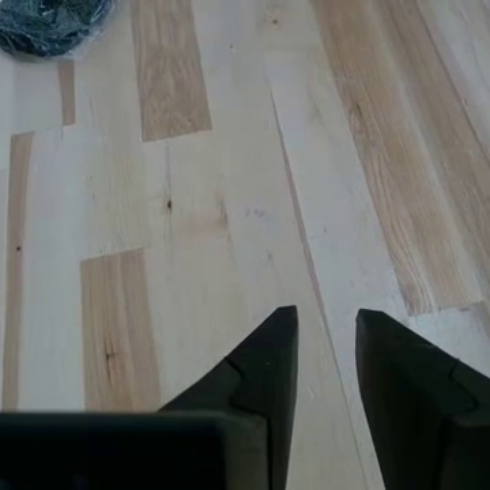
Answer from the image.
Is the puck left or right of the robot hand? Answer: Left.
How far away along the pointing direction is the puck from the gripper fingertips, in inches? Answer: ~10.2 in.
